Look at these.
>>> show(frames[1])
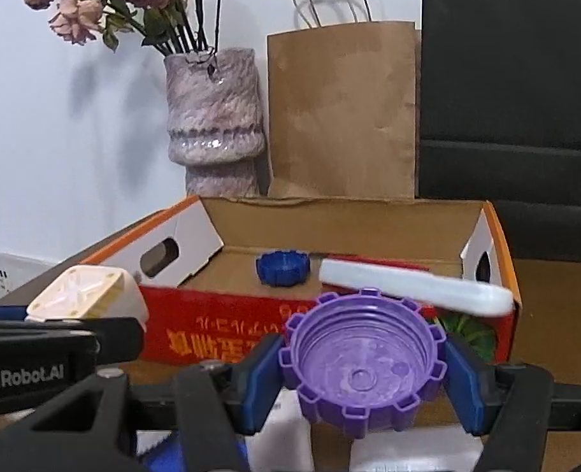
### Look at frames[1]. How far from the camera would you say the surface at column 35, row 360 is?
Roughly 4.2 inches.

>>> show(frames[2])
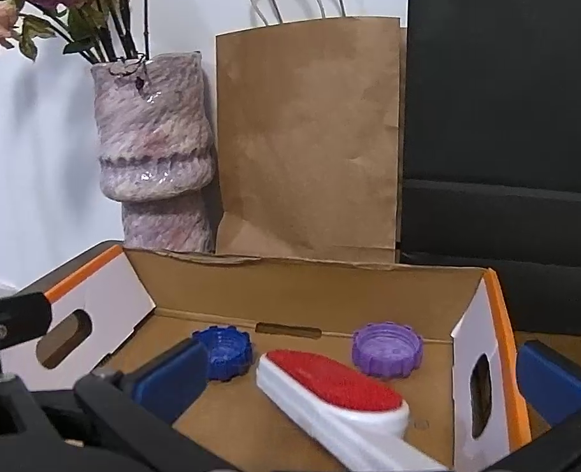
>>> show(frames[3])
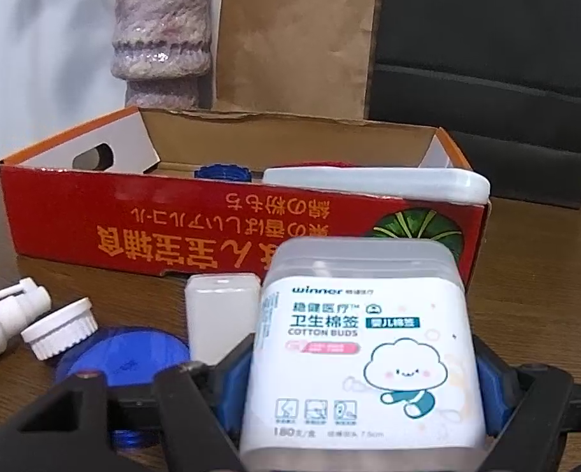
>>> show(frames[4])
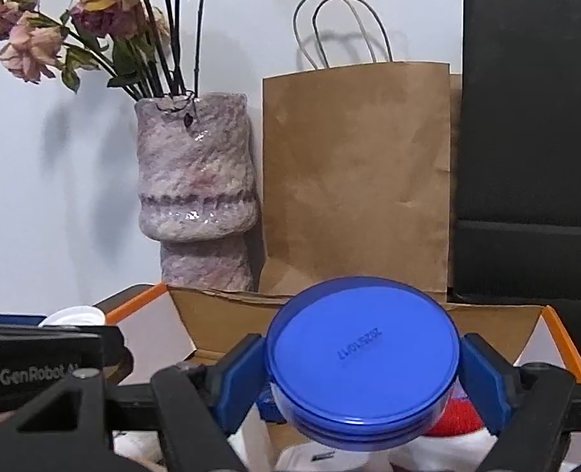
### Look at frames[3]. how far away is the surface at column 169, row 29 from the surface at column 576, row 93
Roughly 18.6 inches.

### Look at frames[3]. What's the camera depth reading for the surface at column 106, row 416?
Roughly 3.0 inches.

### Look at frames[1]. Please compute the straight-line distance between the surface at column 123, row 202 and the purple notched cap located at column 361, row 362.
Roughly 31.3 inches.

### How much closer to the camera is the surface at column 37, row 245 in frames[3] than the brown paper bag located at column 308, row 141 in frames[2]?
5.1 inches.

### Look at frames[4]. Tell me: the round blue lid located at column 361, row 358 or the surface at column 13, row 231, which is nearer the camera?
The round blue lid located at column 361, row 358.

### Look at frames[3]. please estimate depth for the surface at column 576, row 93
Roughly 16.5 inches.

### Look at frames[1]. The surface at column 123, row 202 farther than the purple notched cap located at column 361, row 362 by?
Roughly 28.1 inches.

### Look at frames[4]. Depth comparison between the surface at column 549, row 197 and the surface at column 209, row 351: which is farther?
The surface at column 209, row 351.

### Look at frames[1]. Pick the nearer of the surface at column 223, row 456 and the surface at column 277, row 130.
The surface at column 223, row 456.

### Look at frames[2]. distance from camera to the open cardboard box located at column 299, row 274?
Roughly 15.1 inches.

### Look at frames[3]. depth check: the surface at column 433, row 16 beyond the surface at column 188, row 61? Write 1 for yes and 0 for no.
0

